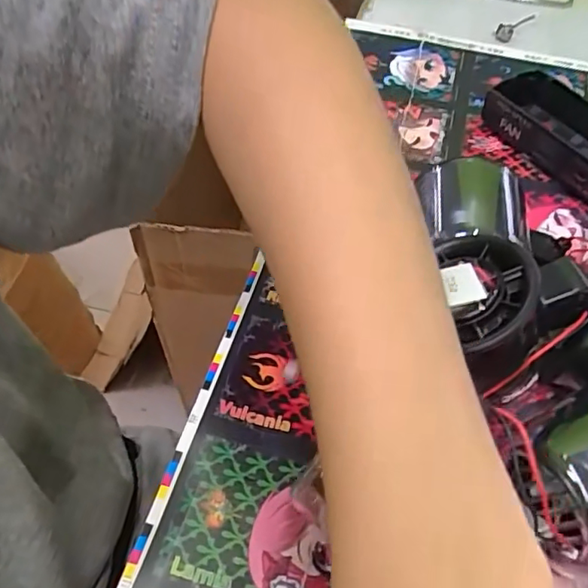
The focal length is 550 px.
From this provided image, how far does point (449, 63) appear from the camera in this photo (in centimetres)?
40.2

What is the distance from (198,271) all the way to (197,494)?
18.35 inches

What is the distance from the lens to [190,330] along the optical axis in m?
0.748

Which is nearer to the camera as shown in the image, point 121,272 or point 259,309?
point 259,309

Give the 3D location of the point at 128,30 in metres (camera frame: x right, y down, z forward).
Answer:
(-0.049, -0.077, 0.166)

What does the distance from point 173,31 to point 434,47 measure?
0.964 feet

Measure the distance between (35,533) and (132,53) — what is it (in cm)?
19.8

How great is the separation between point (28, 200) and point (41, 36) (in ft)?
0.190

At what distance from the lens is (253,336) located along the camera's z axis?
0.266 m

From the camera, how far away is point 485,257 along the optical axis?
21.9cm

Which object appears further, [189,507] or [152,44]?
[189,507]

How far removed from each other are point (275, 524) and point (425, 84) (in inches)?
12.45

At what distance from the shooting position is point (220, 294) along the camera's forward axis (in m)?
0.685

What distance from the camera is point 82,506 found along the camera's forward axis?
1.039 ft

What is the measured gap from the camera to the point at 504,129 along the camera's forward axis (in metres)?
0.345

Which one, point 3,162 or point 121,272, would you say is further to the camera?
point 121,272

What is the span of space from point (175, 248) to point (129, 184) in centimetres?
44.1

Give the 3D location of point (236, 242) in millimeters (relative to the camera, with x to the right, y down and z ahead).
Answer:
(-63, -56, 605)

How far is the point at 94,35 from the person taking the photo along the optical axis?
164mm

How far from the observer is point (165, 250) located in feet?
2.128

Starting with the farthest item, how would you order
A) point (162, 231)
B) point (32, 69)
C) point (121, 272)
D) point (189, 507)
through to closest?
1. point (121, 272)
2. point (162, 231)
3. point (189, 507)
4. point (32, 69)

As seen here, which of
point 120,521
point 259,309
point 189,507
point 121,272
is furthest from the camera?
point 121,272

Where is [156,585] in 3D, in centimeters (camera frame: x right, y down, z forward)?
(-4.9, 10.4, 19.3)
